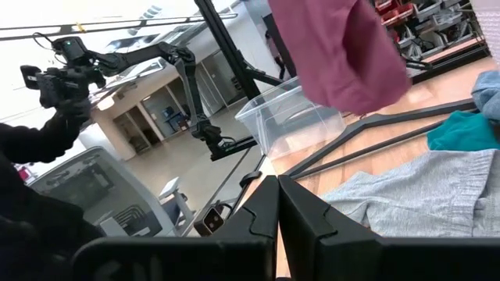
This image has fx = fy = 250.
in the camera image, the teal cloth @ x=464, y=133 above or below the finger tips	above
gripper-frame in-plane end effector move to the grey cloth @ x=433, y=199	right 7.6 inches, down 4.0 inches
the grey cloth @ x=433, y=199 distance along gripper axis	5.6 inches
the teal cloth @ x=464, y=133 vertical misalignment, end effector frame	down 2.1 inches
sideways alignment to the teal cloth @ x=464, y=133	right 11.2 inches
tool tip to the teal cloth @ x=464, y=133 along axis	9.0 inches
